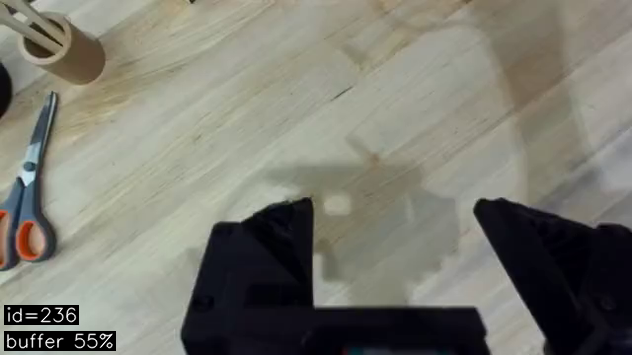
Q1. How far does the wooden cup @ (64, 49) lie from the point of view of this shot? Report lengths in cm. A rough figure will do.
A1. 38

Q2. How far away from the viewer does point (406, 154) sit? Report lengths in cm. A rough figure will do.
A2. 41

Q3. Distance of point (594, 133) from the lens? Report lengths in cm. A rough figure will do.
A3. 41

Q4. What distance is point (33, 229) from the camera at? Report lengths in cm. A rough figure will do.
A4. 41

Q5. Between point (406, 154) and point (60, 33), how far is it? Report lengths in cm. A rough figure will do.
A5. 40

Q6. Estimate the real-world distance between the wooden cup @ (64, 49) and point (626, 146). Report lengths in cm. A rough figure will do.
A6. 62

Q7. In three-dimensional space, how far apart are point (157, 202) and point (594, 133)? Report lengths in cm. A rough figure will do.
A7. 50

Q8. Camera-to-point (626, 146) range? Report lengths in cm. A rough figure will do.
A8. 40

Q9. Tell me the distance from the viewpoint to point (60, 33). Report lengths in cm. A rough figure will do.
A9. 38

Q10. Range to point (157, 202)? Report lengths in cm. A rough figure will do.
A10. 41

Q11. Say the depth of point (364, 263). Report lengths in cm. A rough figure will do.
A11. 40

